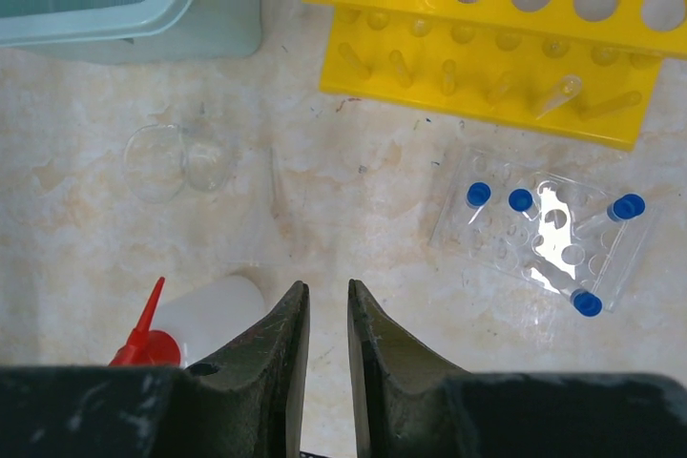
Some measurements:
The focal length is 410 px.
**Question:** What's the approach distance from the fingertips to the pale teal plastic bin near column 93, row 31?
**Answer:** The approach-axis offset between the TCP and the pale teal plastic bin is 14 cm.

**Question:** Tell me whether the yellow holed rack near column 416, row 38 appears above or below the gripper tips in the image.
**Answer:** In the image, the yellow holed rack near column 416, row 38 is above the gripper tips.

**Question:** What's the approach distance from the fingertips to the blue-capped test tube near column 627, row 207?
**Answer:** The approach-axis offset between the TCP and the blue-capped test tube near column 627, row 207 is 7 cm.

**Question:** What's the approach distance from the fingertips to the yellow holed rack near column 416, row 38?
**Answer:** The approach-axis offset between the TCP and the yellow holed rack is 22 cm.

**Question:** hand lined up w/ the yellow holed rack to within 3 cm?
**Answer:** No.

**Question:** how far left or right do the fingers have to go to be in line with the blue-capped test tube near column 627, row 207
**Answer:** The side-to-side move that centers the gripper on the blue-capped test tube near column 627, row 207 is 16 cm right.

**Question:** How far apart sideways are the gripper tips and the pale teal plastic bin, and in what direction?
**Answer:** The arm's lateral step to align the jaws with the pale teal plastic bin is 13 cm left.

